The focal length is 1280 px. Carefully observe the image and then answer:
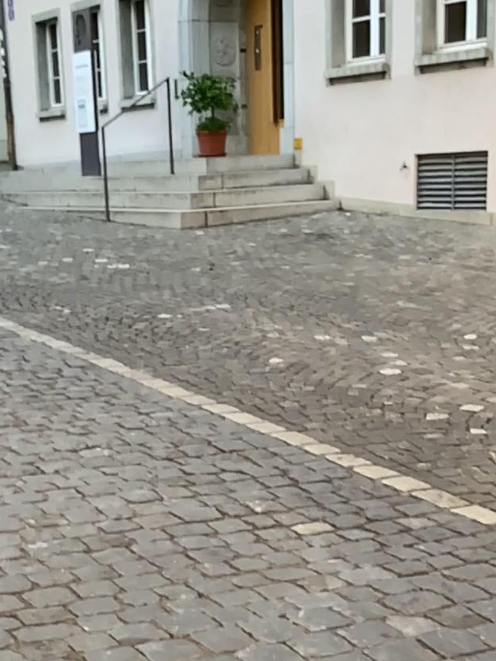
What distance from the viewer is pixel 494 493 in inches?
186

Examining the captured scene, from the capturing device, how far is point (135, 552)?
3.90 metres

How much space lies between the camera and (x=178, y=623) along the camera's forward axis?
11.0 ft

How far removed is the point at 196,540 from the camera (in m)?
4.05

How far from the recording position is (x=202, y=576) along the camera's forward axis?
12.2ft
